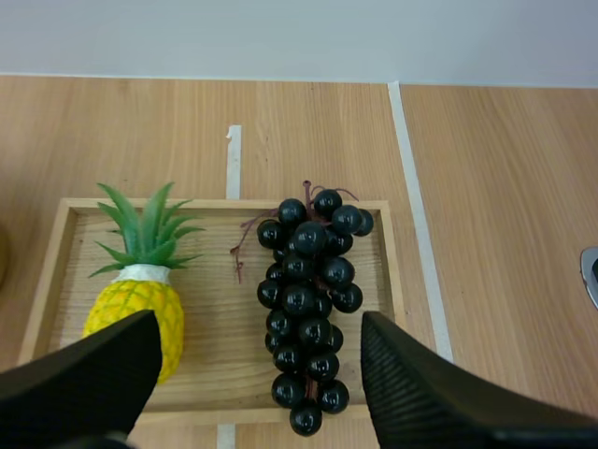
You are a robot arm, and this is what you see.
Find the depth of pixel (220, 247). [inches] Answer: 11.5 inches
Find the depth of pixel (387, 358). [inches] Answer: 3.6 inches
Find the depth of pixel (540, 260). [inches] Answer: 12.5 inches
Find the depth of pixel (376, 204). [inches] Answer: 11.9 inches
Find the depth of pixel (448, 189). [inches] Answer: 13.3 inches
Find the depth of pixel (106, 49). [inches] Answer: 13.1 inches
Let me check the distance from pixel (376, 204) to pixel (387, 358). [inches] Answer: 8.6 inches
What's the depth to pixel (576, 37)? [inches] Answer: 13.5 inches
